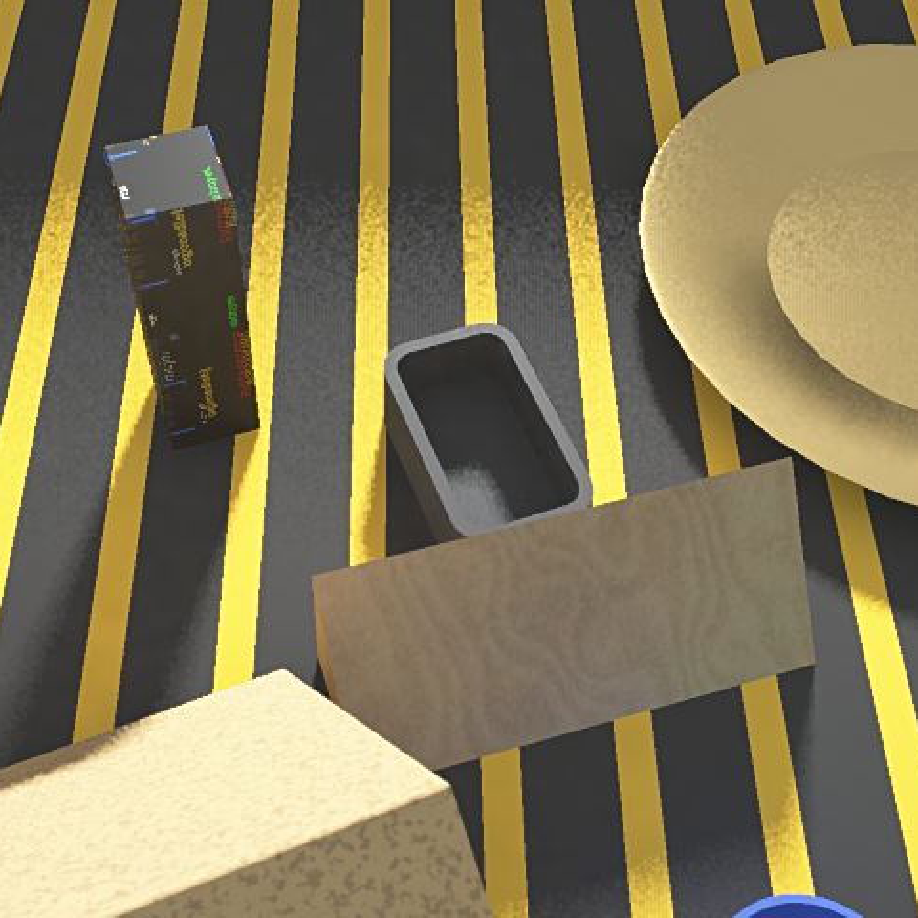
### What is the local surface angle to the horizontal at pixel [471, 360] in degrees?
90

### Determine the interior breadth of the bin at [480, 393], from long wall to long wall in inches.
1.5

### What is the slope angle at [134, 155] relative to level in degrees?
0

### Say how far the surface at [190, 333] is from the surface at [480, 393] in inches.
4.3

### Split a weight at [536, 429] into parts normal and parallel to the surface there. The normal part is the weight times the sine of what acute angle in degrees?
1

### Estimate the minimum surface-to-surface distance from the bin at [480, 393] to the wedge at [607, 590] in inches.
0.4

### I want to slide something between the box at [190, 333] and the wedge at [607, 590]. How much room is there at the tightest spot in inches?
3.5

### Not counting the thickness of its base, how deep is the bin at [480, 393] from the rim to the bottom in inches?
0.9

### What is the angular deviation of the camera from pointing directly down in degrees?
35

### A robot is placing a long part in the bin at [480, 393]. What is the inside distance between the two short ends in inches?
2.9

